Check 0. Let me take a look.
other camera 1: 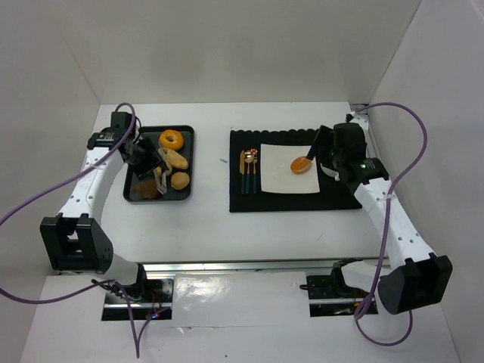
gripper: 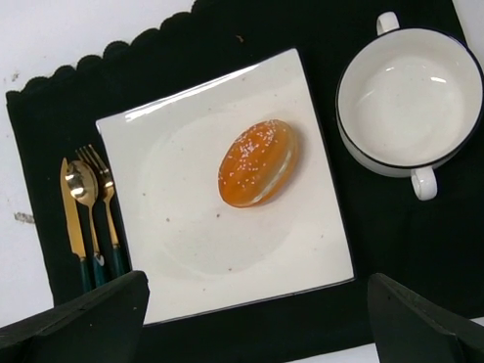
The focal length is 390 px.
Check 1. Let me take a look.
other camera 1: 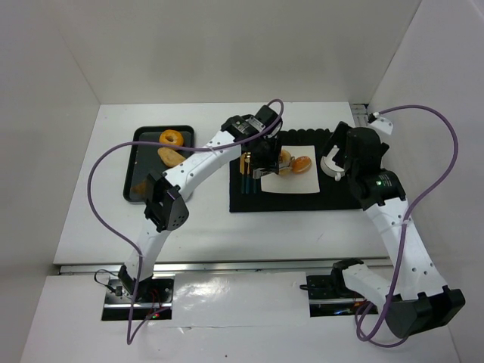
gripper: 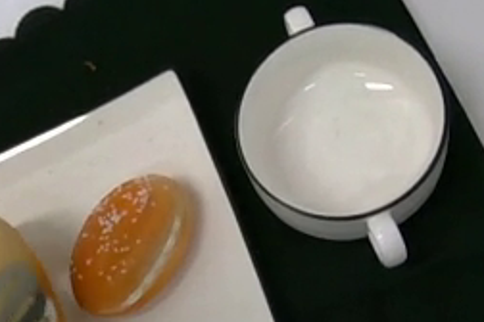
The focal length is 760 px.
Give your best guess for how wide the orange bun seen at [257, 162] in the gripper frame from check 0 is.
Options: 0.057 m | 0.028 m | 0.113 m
0.057 m
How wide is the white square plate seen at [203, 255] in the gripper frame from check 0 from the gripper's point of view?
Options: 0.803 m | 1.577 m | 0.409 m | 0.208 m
0.208 m
